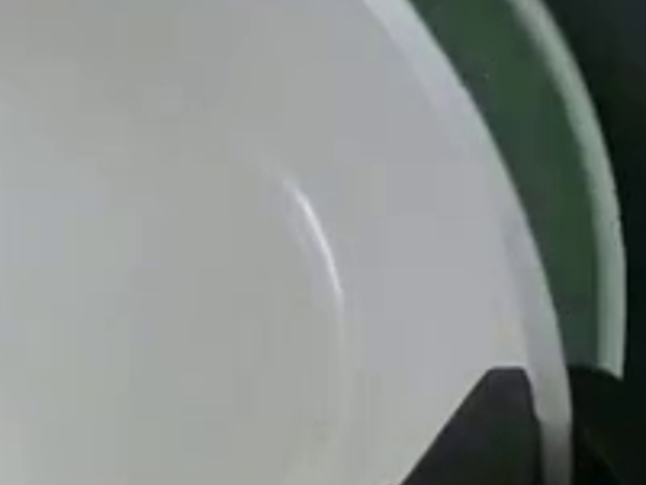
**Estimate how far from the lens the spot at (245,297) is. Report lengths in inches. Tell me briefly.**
I'd say 6.2 inches.

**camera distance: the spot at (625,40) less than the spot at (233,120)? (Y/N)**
N.

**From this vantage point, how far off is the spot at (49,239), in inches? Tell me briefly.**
About 6.5 inches from the camera.

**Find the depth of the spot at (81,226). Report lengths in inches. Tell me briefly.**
Approximately 6.4 inches.

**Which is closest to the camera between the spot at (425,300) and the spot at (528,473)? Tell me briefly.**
The spot at (528,473), it seems.

